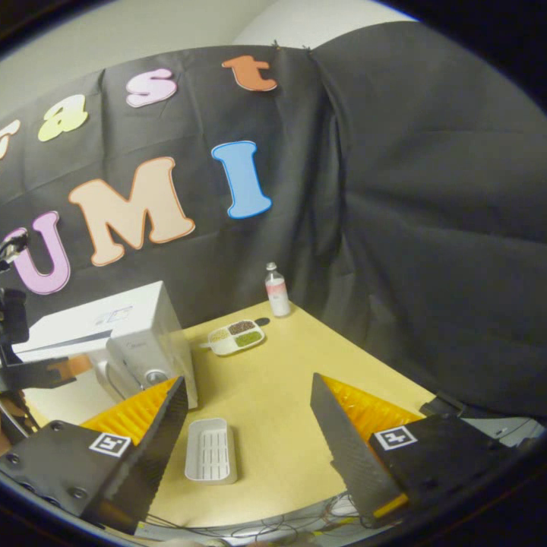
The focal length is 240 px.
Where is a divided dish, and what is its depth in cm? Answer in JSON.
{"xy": [236, 336], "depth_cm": 68.8}
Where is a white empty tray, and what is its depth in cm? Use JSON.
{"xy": [210, 452], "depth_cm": 31.6}
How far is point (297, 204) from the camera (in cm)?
83.3
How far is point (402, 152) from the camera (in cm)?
55.8
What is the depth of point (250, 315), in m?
0.822
